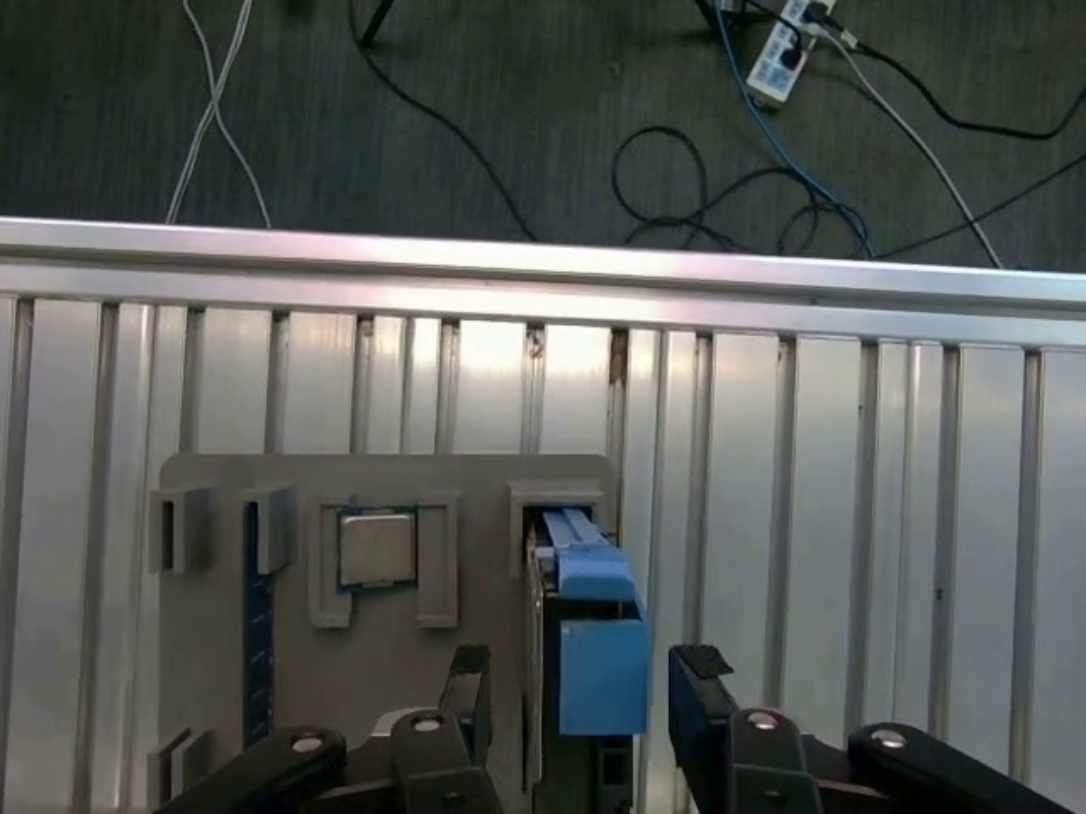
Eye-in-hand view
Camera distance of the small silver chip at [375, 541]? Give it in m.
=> 0.296m
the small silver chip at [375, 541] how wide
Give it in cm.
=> 3.2cm
